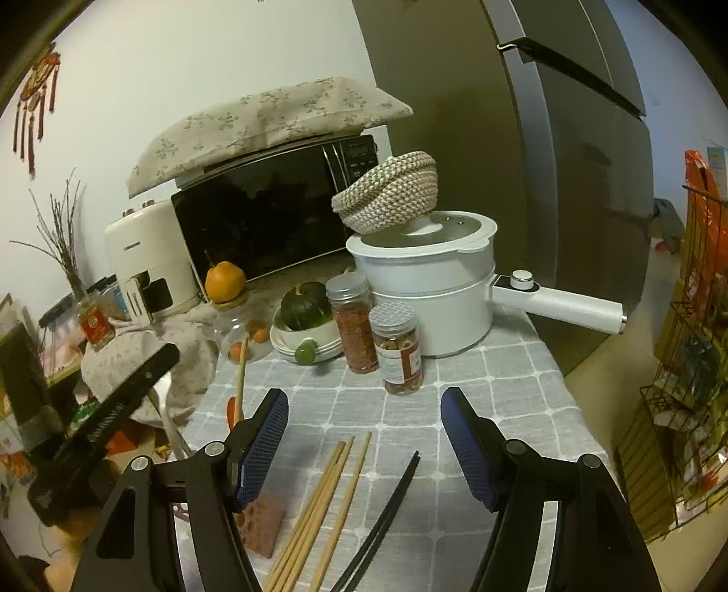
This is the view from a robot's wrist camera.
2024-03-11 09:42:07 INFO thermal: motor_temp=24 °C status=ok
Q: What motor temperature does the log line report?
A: 24 °C
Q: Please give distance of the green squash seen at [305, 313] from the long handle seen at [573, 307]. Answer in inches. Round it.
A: Just about 16 inches.
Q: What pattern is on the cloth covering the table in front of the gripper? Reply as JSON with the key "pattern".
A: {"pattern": "checked"}
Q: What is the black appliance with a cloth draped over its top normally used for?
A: Heating food
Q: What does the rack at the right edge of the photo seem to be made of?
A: Metal wire
